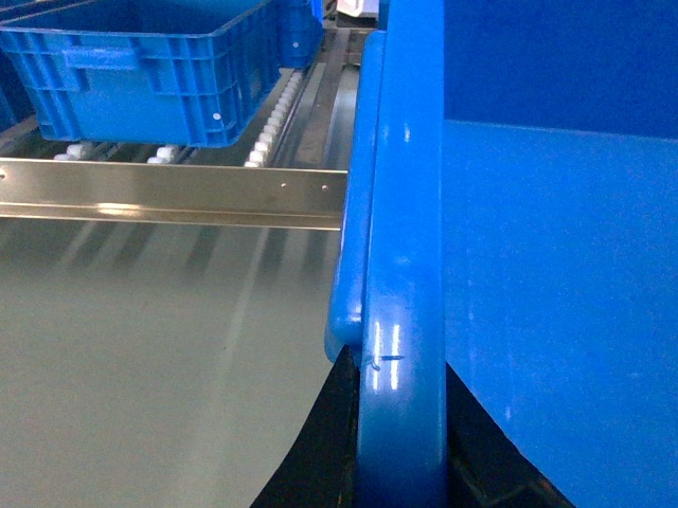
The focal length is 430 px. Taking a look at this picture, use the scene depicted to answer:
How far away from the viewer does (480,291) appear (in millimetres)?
257

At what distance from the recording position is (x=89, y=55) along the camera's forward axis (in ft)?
1.929

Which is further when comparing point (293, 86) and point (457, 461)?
point (293, 86)

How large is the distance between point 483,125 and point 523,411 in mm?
193

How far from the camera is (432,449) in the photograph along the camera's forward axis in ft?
0.222

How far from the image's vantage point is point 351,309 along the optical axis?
83 mm

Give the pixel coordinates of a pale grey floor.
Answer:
(160, 350)

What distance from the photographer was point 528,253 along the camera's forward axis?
26.5cm

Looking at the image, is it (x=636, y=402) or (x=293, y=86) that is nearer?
(x=636, y=402)

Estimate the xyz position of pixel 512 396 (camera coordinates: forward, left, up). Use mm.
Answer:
(229, -86, -71)

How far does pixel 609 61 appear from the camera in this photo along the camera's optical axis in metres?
0.272

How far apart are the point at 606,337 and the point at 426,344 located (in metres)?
0.218

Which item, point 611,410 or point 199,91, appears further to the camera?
point 199,91

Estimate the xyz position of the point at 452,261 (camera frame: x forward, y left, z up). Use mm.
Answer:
(273, -64, 2)

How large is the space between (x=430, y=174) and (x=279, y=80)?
1.080 m

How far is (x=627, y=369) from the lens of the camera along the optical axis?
239 millimetres

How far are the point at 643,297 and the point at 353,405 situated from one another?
250 mm

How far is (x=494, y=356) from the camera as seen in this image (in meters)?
0.238
